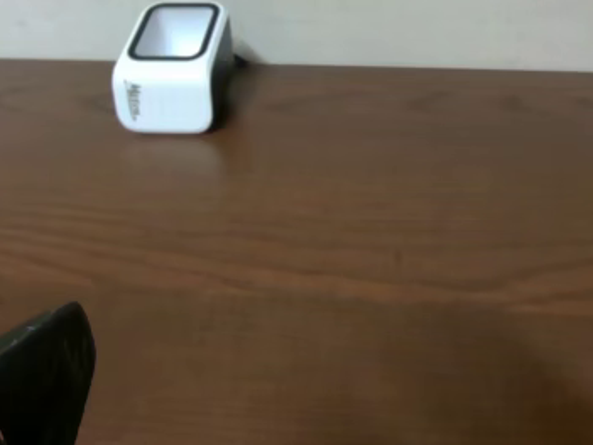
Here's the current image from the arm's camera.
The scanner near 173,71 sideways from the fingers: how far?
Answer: left by 15.5 centimetres
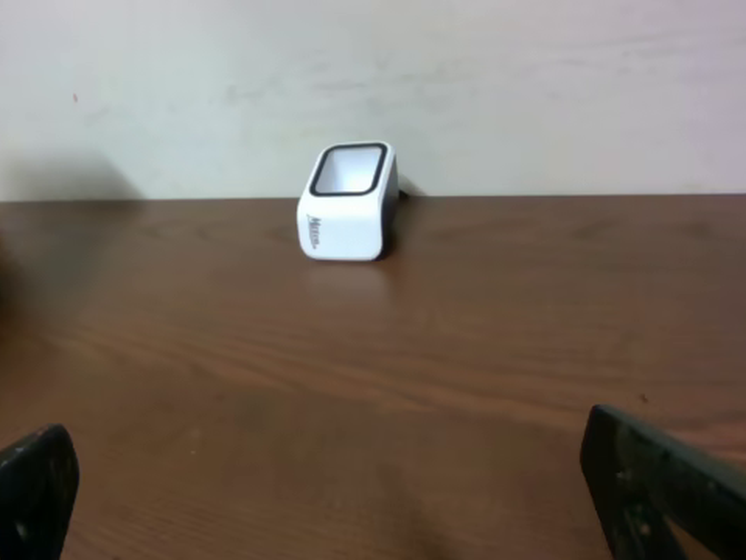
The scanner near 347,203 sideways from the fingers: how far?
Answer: right by 2.6 centimetres
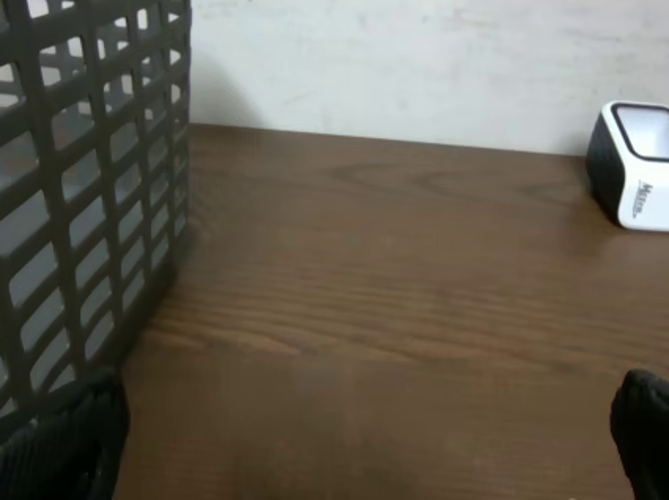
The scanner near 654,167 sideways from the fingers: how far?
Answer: right by 25.5 centimetres
